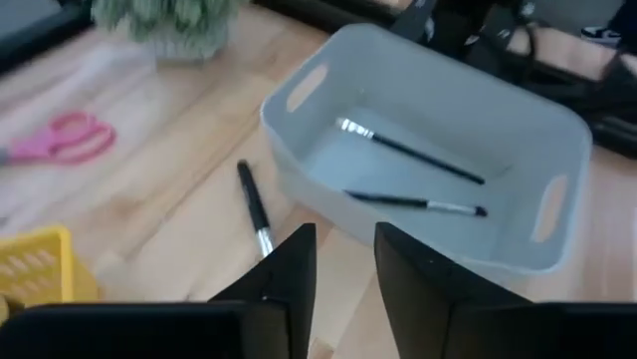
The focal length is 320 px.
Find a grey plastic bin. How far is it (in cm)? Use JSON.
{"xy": [518, 120], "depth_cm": 25.0}
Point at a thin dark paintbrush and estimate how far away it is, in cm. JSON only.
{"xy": [254, 207], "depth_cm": 25.5}
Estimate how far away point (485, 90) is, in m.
0.25
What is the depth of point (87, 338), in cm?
3.5
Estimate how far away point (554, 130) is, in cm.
23.4
